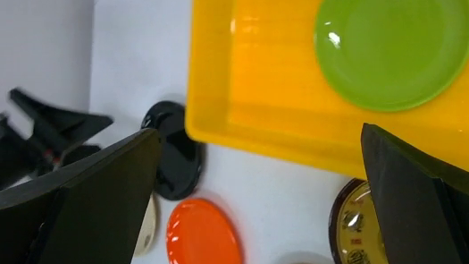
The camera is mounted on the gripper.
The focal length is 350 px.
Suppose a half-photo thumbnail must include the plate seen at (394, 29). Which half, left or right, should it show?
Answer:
right
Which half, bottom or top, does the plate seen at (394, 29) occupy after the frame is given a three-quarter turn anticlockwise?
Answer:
bottom
